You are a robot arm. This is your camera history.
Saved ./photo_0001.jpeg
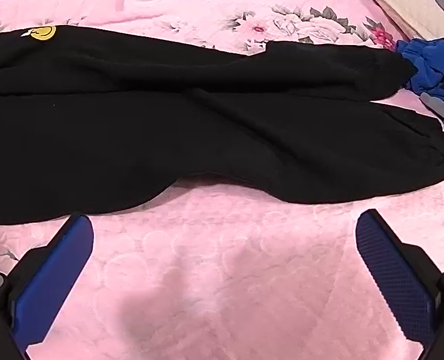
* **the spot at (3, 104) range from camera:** 33 centimetres.
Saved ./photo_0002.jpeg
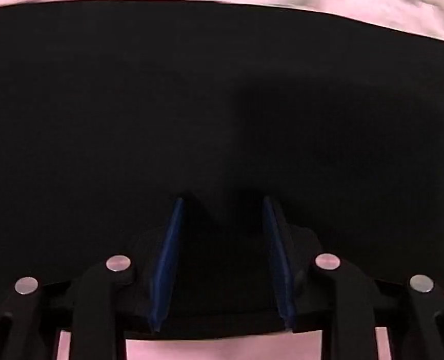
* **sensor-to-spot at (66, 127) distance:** 15 centimetres.
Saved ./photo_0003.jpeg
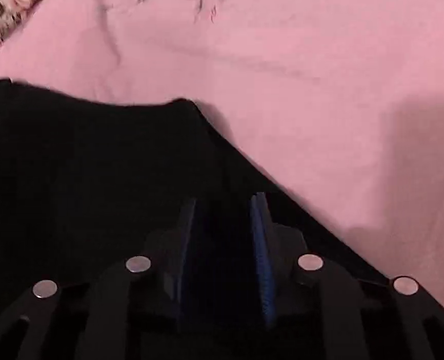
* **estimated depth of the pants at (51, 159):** 18 centimetres.
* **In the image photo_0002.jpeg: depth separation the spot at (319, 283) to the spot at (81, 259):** 5 centimetres.
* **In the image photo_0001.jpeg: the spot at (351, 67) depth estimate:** 39 centimetres.
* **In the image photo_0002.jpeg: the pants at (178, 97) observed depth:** 15 centimetres.
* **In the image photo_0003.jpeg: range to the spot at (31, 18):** 32 centimetres.
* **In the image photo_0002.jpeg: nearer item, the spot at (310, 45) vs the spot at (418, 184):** The spot at (418, 184).
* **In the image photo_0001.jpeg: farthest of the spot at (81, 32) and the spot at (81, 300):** The spot at (81, 32).
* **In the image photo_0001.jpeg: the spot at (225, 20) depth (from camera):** 48 centimetres.
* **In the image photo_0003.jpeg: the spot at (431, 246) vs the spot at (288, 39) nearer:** The spot at (431, 246).
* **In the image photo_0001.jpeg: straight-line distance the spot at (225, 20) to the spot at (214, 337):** 46 centimetres.
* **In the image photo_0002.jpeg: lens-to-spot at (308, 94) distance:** 15 centimetres.
